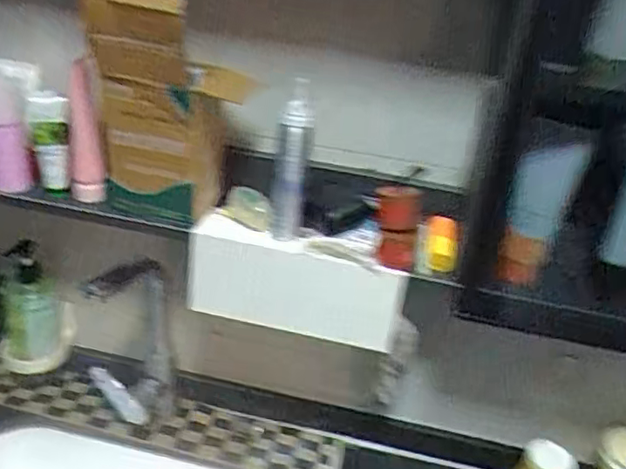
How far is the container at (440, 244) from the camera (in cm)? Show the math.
Edges: (443, 216), (440, 273)
Physical span: about 6.1 cm
Span in pixels = sqrt((443 - 440)^2 + (273 - 216)^2) = 57 px
Focal length: about 600 px
Distance from the camera = focal length * physical span / span in pixels = 600 * 6.1 / 57 = 64.2 cm
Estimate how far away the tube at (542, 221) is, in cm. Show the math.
Edges: (563, 145), (504, 280)
Physical span: about 14.7 cm
Span in pixels = sqrt((563 - 504)^2 + (280 - 145)^2) = 147 px
Distance from the camera = focal length * physical span / span in pixels = 600 * 14.7 / 147 = 60.0 cm
